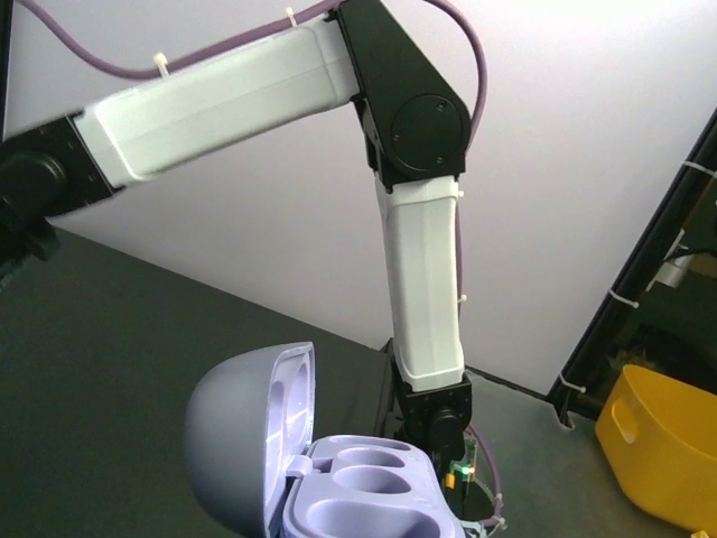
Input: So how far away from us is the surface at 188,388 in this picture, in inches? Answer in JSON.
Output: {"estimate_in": 21}
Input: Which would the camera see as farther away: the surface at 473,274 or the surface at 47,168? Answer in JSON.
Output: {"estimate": "surface at 473,274"}
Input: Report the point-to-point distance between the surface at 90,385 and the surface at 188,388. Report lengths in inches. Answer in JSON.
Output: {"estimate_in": 4}
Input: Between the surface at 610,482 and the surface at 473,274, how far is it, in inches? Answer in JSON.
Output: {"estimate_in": 13}
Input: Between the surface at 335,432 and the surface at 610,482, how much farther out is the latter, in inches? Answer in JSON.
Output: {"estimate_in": 4}
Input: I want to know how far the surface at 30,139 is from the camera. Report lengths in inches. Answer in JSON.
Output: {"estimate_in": 12}
